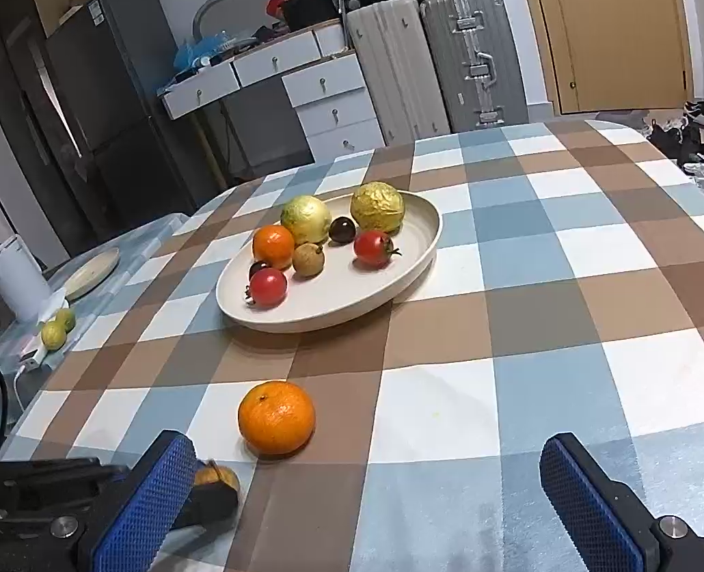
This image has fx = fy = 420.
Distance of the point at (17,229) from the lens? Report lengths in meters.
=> Roughly 2.557 m from the viewpoint.
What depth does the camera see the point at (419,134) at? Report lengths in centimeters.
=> The camera is 178.3 cm from the point at (419,134).
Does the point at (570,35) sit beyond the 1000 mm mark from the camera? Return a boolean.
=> True
